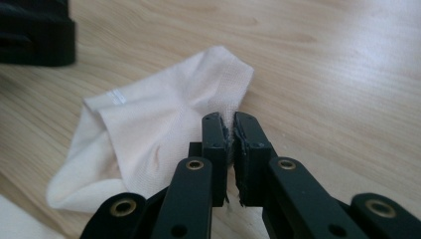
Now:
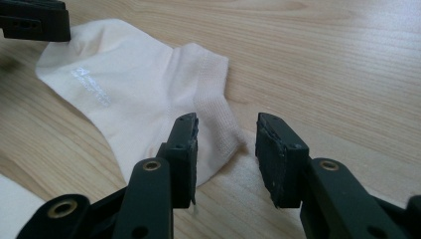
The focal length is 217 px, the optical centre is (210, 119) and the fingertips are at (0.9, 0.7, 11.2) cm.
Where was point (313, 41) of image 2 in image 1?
[323, 74]
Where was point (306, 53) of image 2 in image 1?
[317, 85]
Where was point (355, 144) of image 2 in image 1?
[366, 179]
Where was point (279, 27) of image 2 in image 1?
[291, 57]
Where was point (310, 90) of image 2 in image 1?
[322, 121]
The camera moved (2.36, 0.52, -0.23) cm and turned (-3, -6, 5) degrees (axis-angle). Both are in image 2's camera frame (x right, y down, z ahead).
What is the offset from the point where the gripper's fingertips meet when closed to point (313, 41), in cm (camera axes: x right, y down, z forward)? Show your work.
Match in image 1: (323, 74)
Lens distortion: small
Without the rotation = (323, 74) rotated by (3, 6, -5) degrees = (350, 47)
Disparity in x = 350 - 313 = 37 px
Pixels from centre = 350 - 210 = 140 px
Depth = (focal length · move right - pixels from centre · move ahead) / disparity = (217 · 2.36 - 140 · (-0.23)) / 37 = (512.12 - (-32.2)) / 37 = 544.32 / 37 = 14.7 cm
Right of the camera = (x - centre x) · depth / focal length = (313 - 210) · 14.7 / 217 = 7.0 cm
Down from the camera = (y - centre y) · depth / focal length = (41 - 119) · 14.7 / 217 = -5.3 cm
Offset = (right, down, depth) - fingertips = (7.0, -5.3, 14.7) - (0.9, 0.7, 11.2) = (6.1, -6.0, 3.5) cm
Between the fingers? no
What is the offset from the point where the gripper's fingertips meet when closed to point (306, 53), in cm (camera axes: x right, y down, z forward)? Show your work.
Match in image 1: (317, 85)
Lens distortion: small
Without the rotation = (317, 85) rotated by (3, 6, -5) degrees = (344, 60)
Disparity in x = 344 - 306 = 38 px
Pixels from centre = 344 - 210 = 134 px
Depth = (focal length · move right - pixels from centre · move ahead) / disparity = (217 · 2.36 - 134 · (-0.23)) / 38 = (512.12 - (-30.82)) / 38 = 542.94 / 38 = 14.3 cm
Right of the camera = (x - centre x) · depth / focal length = (306 - 210) · 14.3 / 217 = 6.3 cm
Down from the camera = (y - centre y) · depth / focal length = (53 - 119) · 14.3 / 217 = -4.3 cm
Offset = (right, down, depth) - fingertips = (6.3, -4.3, 14.3) - (0.9, 0.7, 11.2) = (5.4, -5.0, 3.1) cm
Between the fingers? no
